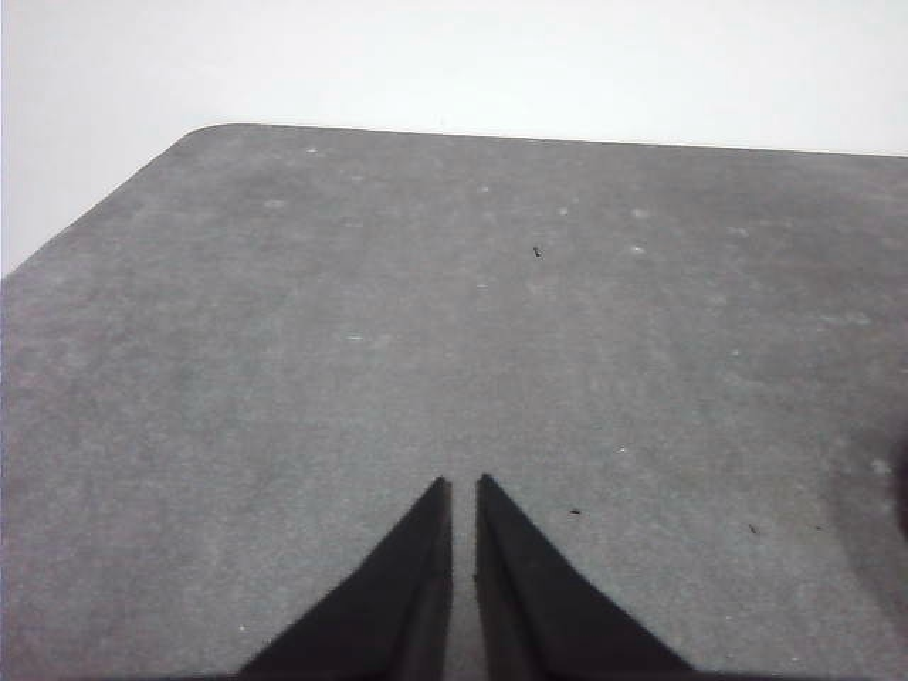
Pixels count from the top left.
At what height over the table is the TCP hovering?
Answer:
Around 11.7 centimeters.
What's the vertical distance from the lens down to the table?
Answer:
Around 21.1 centimeters.
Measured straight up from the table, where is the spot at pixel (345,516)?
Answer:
Around 0.0 centimeters.
